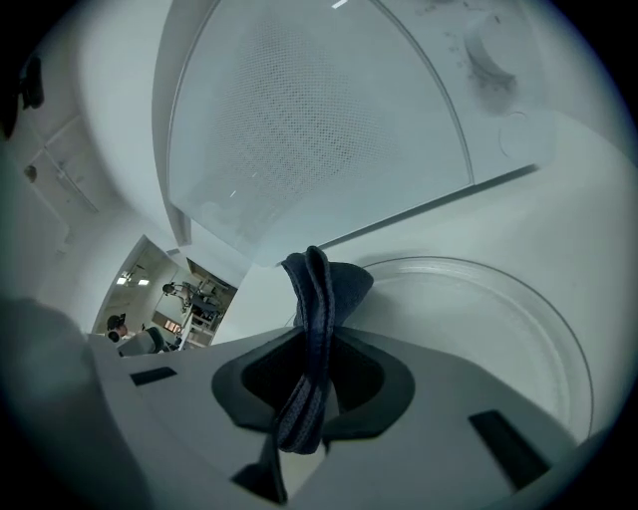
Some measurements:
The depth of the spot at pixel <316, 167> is 12.1 cm.
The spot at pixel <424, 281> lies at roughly 10.1 cm from the camera.
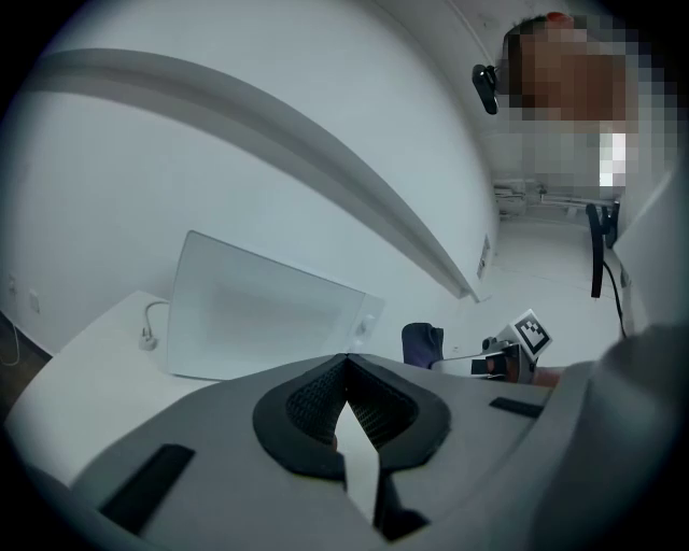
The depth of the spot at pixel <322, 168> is 64.8 cm.
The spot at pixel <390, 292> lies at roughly 105.6 cm from the camera.
